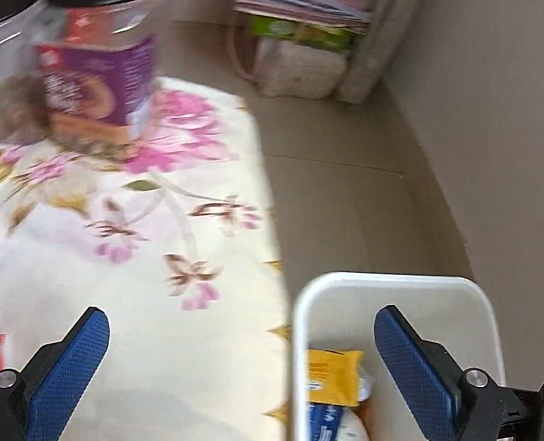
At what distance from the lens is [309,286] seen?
0.807 ft

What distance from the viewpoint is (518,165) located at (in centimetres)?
44.8

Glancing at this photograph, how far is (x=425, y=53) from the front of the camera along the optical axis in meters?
0.666

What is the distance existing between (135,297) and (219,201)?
0.355 feet

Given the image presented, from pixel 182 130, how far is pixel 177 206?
9.2 centimetres

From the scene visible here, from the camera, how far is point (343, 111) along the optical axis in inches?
32.94

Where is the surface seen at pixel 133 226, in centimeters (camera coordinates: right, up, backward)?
(-10.6, -0.4, -23.5)

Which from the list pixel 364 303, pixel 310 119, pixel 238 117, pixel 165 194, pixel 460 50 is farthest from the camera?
pixel 310 119

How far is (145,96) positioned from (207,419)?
0.243 metres

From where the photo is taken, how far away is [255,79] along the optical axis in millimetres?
793

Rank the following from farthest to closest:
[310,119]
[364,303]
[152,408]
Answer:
[310,119] > [364,303] > [152,408]

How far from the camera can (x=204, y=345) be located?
0.206 m

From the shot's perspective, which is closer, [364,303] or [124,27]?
[124,27]

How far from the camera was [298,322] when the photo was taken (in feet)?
0.748

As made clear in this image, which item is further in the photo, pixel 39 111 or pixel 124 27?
pixel 39 111

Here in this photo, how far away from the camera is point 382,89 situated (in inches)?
32.82

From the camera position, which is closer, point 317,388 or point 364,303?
point 364,303

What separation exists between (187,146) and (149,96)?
63 millimetres

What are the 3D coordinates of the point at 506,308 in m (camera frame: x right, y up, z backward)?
(0.416, -0.152, -0.451)

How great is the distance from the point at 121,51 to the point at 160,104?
0.115 metres

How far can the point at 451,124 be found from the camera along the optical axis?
0.612m

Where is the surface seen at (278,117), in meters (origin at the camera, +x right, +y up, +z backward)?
(0.018, 0.246, -0.760)

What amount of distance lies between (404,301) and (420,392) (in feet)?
0.803
